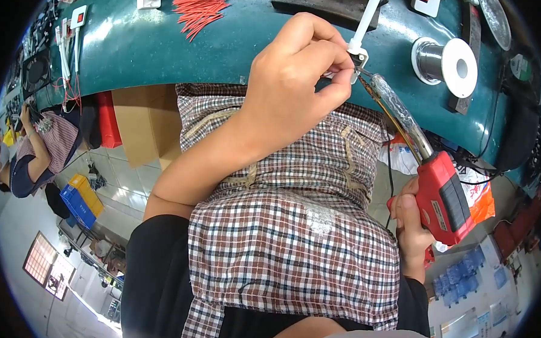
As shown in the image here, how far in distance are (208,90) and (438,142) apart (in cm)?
54.3

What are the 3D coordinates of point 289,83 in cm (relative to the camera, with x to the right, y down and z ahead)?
(1.2, -5.6, 11.2)

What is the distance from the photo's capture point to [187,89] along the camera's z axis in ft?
1.076

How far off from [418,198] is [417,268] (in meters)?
0.162

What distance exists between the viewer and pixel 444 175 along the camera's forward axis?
0.096 meters

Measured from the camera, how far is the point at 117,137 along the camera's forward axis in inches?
21.62

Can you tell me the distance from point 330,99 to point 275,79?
0.184 feet

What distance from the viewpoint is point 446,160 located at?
0.097 meters

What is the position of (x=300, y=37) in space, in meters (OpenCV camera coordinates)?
(0.021, -0.096, 0.110)

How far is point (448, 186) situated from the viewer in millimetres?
94

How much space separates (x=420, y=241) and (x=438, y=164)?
0.102 metres

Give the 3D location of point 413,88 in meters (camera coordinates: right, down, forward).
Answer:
(0.183, -0.105, 0.171)

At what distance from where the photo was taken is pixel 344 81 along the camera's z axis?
14.4 centimetres

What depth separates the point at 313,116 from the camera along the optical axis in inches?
5.78

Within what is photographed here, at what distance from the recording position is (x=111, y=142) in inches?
22.95

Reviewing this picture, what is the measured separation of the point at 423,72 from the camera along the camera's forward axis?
0.147 meters
